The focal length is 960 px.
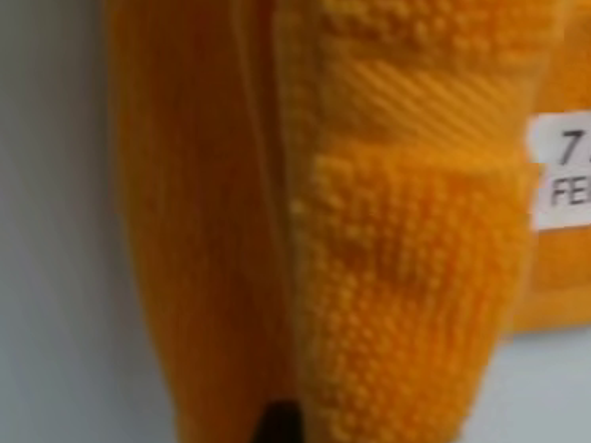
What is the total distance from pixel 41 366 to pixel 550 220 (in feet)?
0.385

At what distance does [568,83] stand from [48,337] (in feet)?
0.407

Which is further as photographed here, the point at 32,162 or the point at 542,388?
the point at 542,388

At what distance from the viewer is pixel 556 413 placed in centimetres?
26.9

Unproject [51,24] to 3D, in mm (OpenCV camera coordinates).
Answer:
(-45, -36, 177)

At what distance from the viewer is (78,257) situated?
0.671ft

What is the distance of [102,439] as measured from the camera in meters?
0.234

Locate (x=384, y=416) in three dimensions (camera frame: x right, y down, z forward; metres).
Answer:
(0.008, 0.018, 0.090)

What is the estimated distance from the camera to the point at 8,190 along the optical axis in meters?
0.192

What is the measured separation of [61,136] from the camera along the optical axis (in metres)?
0.189

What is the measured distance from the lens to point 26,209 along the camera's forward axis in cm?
19.5

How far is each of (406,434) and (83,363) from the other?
0.464 ft

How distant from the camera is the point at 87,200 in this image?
7.78 inches

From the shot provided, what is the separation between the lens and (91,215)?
0.200 metres

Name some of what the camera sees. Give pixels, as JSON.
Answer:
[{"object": "woven band", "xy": [414, 109]}]

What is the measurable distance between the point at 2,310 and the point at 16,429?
1.33 inches
